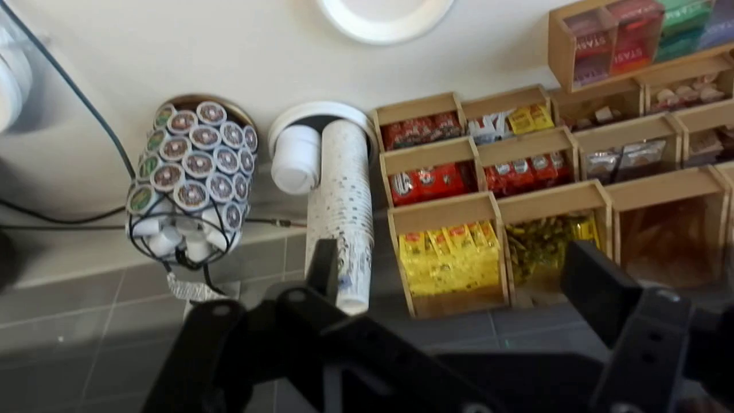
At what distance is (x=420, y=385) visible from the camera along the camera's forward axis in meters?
0.074

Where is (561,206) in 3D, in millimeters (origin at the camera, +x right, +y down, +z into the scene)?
(285, -3, 627)

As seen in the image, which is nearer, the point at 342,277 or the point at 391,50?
the point at 342,277

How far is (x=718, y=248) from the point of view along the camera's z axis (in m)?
0.657

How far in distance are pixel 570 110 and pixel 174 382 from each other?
34.10 inches

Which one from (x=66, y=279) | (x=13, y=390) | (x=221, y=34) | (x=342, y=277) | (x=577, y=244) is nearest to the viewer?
(x=577, y=244)

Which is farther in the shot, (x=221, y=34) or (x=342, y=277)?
(x=221, y=34)

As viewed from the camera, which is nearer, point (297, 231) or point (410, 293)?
point (410, 293)

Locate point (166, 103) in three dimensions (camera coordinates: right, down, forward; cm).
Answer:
(-36.9, -18.9, 75.8)

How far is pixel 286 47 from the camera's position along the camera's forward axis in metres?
0.707

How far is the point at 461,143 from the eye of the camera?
0.715 meters

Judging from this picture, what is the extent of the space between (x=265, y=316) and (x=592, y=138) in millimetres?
743

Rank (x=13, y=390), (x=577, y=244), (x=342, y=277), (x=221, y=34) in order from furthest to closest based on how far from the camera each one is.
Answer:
1. (x=13, y=390)
2. (x=221, y=34)
3. (x=342, y=277)
4. (x=577, y=244)

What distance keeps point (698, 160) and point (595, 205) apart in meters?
0.258

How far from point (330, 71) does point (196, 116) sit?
0.802 ft

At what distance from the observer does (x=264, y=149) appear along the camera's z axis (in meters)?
0.858

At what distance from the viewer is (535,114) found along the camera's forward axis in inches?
30.29

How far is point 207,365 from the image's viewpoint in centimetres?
8.8

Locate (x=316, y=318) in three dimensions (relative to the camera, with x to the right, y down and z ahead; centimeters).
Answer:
(-1.3, 2.7, 10.4)

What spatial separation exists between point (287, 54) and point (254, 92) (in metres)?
0.100

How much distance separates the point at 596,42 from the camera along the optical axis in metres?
0.646

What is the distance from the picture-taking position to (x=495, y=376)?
8.7 centimetres

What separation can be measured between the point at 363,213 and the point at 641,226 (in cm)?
44.3
